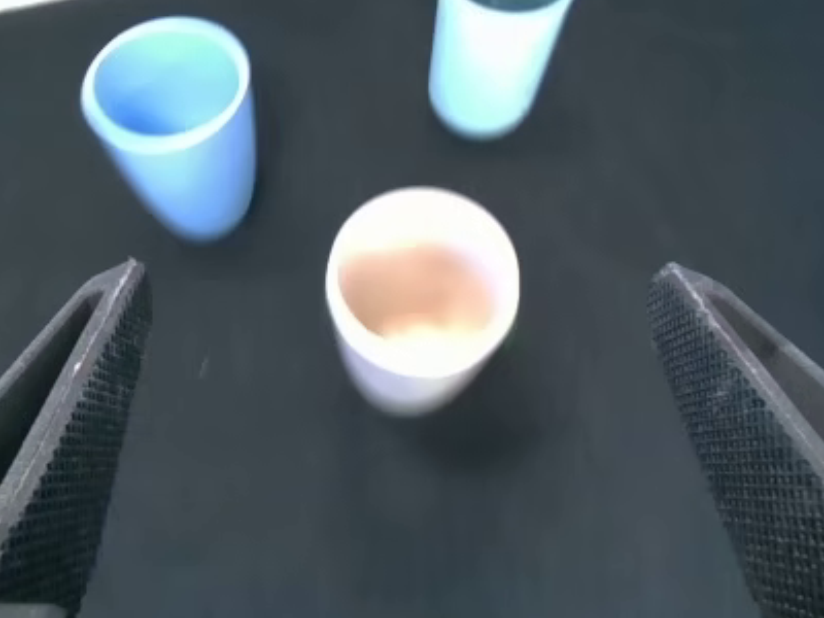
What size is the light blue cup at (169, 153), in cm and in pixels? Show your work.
Physical size ≈ 11.2 cm
Edge pixels: (161, 20), (175, 231)
Apparent size = √((175 - 161)² + (231 - 20)²) = 211 px
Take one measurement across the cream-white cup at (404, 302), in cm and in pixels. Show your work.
Physical size ≈ 8.0 cm
Edge pixels: (332, 320), (518, 274)
Apparent size = √((518 - 332)² + (320 - 274)²) = 192 px
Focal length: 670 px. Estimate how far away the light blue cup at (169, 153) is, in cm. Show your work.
Distance = focal length · physical size / apparent size = 670 · 11.2 / 211 = 35.6 cm
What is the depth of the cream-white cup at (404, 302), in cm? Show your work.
Distance = focal length · physical size / apparent size = 670 · 8.0 / 192 = 27.9 cm
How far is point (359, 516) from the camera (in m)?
0.331
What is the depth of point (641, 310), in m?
0.368
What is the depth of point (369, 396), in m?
0.355
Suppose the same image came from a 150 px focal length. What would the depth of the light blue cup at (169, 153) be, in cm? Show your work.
Distance = focal length · physical size / apparent size = 150 · 11.2 / 211 = 8.0 cm
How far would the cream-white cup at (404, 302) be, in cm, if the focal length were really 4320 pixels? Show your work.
Distance = focal length · physical size / apparent size = 4320 · 8.0 / 192 = 180.0 cm
